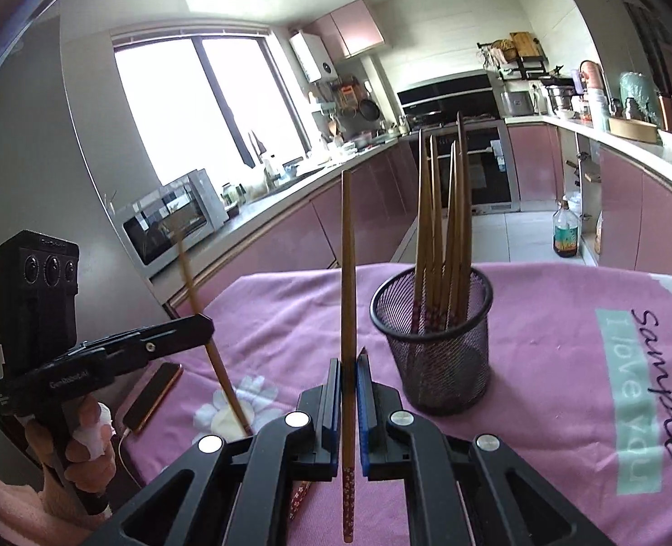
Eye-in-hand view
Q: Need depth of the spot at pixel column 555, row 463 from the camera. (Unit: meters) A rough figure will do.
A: 0.11 meters
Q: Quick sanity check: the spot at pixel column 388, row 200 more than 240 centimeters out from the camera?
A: No
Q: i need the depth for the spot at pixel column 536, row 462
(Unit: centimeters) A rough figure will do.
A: 12 centimeters
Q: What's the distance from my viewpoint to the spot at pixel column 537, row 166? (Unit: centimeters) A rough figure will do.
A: 157 centimeters
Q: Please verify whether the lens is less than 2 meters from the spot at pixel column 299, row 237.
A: Yes
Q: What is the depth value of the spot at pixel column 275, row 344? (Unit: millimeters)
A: 354 millimeters
